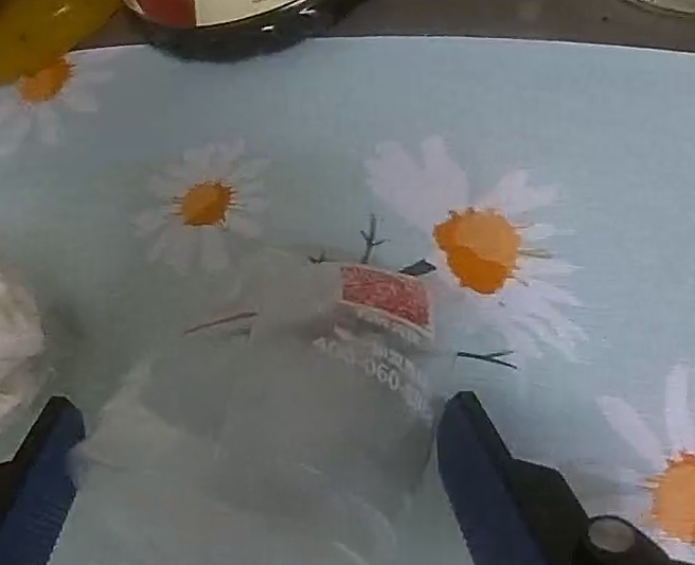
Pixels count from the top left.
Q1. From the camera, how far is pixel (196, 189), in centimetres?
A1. ~17.8 centimetres

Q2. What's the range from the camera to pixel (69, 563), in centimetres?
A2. ~13.8 centimetres

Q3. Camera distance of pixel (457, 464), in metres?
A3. ~0.111 metres

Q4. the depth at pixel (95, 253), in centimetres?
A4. ~17.7 centimetres

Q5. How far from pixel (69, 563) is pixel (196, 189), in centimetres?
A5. ~10.7 centimetres

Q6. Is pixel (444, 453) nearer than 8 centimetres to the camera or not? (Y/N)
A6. N

